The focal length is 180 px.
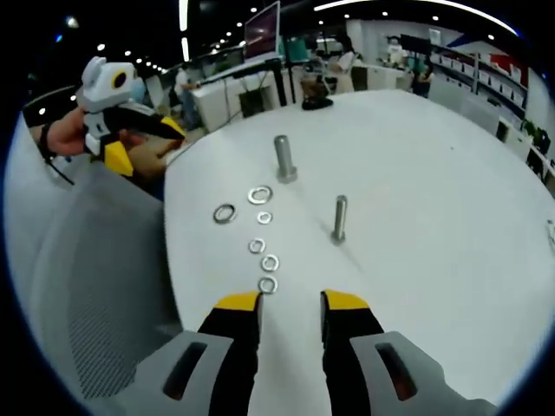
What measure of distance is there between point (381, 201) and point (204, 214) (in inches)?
9.67

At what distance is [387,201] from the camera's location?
21.1 cm

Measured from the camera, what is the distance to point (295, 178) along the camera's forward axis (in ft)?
0.864

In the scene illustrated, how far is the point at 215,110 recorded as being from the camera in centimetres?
175.6

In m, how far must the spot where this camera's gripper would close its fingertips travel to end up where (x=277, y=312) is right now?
0.038

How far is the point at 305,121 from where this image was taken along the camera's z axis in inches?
16.63

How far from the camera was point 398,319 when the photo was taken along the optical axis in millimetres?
119

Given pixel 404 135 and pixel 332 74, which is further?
pixel 332 74

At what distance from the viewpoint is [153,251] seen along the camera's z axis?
242mm

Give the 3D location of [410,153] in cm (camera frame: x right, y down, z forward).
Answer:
(24.1, -11.0, 27.5)

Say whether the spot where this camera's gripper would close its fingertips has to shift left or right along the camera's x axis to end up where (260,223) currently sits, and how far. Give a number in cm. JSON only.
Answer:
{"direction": "left", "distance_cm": 3.1}

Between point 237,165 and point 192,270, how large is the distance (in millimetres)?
206

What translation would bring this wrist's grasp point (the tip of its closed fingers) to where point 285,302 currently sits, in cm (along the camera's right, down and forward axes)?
(-0.2, 2.1, 2.8)

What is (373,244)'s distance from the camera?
17.6 centimetres

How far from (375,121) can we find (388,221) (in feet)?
1.072

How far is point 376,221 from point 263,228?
0.134 m

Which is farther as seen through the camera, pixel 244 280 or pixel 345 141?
pixel 345 141

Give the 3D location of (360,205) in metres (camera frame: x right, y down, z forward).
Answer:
(0.096, -0.007, 0.215)

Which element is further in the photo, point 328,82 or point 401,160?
point 328,82

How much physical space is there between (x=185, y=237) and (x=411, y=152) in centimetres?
41.5

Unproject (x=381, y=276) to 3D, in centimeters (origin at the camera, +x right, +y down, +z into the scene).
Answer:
(9.4, 6.2, 15.2)

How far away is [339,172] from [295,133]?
0.561 ft

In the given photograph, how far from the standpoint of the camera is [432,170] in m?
0.237

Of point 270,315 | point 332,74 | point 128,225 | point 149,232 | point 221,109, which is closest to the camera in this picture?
point 270,315

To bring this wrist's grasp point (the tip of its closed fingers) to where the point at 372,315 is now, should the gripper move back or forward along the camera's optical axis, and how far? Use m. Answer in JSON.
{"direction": "back", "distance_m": 0.056}

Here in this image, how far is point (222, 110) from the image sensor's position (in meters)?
1.779

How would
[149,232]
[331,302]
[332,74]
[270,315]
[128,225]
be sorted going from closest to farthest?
[331,302]
[270,315]
[128,225]
[149,232]
[332,74]
